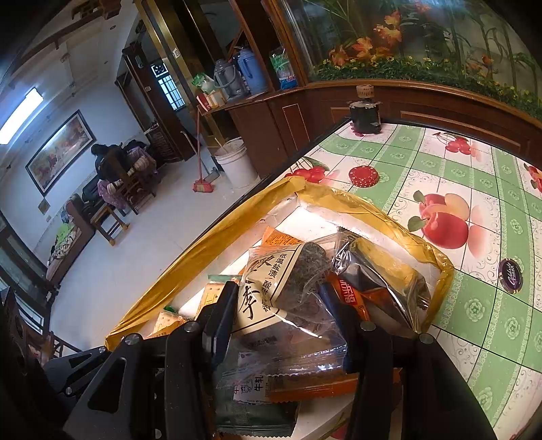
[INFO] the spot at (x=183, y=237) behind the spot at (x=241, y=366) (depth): 1.6 m
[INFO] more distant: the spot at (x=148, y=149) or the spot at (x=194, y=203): the spot at (x=148, y=149)
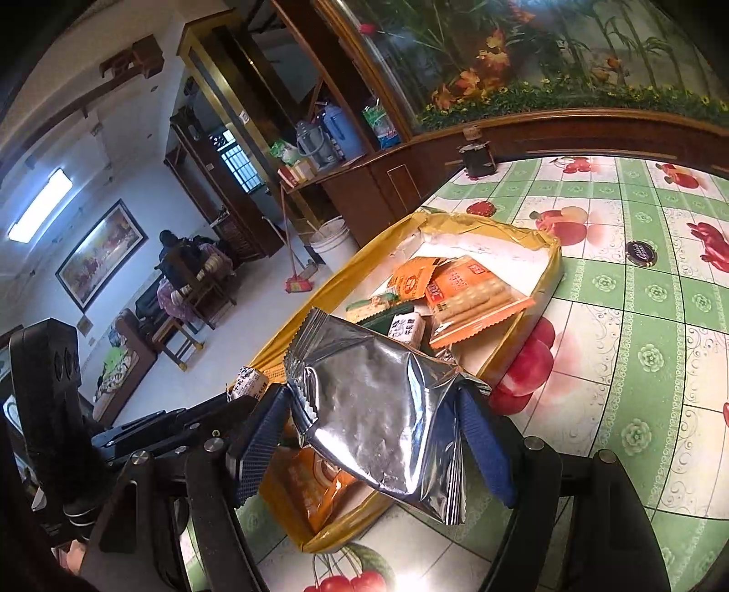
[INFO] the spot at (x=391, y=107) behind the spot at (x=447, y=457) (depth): 1.0 m
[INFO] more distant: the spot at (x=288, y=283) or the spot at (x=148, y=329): the spot at (x=148, y=329)
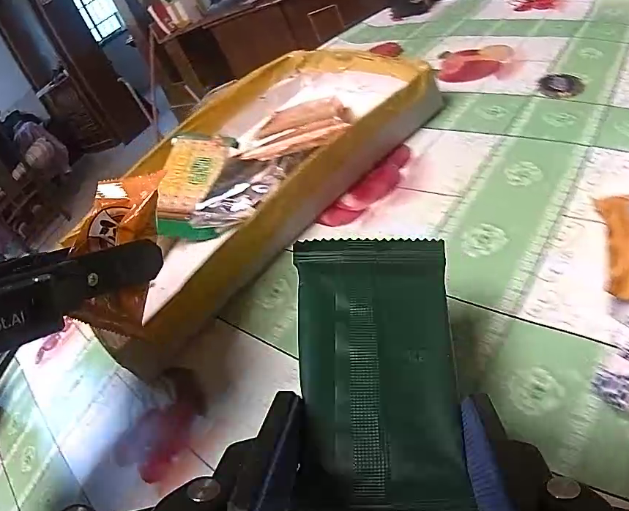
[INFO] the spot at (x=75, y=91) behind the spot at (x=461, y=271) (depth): 3.1 m
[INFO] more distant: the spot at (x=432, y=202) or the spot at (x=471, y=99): the spot at (x=471, y=99)
